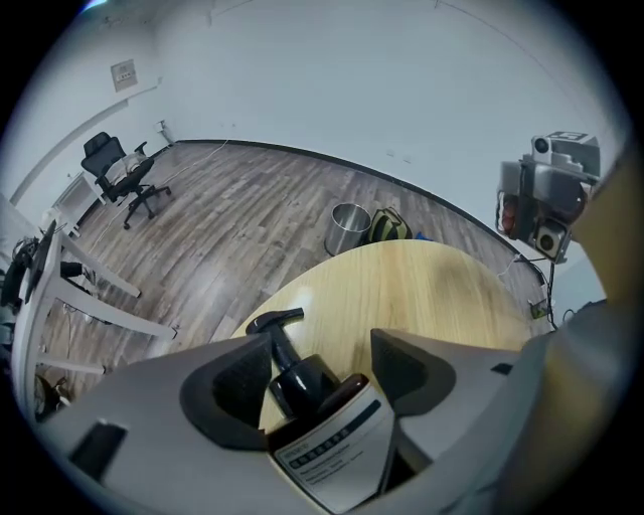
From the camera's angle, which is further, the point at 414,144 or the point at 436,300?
the point at 414,144

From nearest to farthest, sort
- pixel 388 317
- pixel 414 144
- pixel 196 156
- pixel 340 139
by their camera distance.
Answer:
pixel 388 317, pixel 414 144, pixel 340 139, pixel 196 156

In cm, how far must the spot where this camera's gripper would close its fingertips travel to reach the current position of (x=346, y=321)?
5.4

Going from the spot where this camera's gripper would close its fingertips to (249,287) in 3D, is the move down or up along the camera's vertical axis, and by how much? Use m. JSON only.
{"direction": "down", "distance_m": 0.160}

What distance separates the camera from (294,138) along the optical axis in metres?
1.829

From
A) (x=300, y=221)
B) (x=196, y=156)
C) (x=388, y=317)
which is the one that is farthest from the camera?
(x=196, y=156)

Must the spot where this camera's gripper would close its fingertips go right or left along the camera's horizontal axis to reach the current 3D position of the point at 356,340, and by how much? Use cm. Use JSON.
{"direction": "right", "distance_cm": 2.9}

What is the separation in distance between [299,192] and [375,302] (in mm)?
1504

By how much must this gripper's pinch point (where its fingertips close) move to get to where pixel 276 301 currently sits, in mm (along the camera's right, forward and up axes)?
(-59, 53, 0)

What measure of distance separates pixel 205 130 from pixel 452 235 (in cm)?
426.6

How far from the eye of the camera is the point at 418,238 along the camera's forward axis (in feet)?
4.317

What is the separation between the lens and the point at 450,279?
0.648ft

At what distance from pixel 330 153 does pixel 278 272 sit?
70.31 inches

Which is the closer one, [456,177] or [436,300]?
[436,300]

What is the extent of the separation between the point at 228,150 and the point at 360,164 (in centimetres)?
209.2

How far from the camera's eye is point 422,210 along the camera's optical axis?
1.608m

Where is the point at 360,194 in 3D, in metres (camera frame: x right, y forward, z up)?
(0.429, 1.598, 0.653)

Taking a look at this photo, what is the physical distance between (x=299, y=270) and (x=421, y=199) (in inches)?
72.73

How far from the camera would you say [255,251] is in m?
1.042

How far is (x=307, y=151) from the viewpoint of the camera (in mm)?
1928

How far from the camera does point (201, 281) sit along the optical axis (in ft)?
2.858

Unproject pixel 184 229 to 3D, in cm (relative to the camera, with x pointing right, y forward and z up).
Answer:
(-120.8, 106.8, 20.9)

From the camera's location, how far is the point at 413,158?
1532mm

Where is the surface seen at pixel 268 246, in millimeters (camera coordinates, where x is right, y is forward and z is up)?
(-393, 1079, 48)

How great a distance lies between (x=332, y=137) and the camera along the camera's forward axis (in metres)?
1.681

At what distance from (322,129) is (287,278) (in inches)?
74.28

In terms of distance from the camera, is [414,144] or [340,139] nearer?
[414,144]
